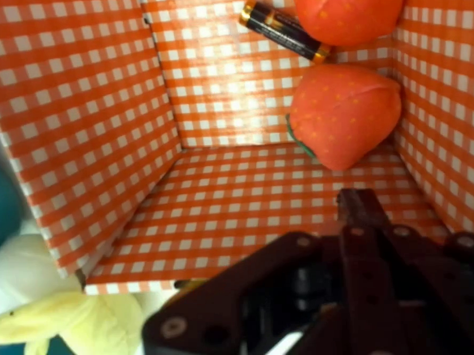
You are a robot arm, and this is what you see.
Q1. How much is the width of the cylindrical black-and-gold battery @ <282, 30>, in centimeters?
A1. 1.5 centimeters

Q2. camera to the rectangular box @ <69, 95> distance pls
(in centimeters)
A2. 17.3 centimeters

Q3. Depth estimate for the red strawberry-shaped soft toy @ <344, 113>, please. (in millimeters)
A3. 191 millimeters

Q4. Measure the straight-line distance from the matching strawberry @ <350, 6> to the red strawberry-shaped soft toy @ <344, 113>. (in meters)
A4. 0.049 meters

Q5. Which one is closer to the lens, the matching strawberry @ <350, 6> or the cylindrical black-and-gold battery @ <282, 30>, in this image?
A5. the matching strawberry

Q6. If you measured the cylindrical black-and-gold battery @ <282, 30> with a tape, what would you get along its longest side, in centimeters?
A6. 5.2 centimeters

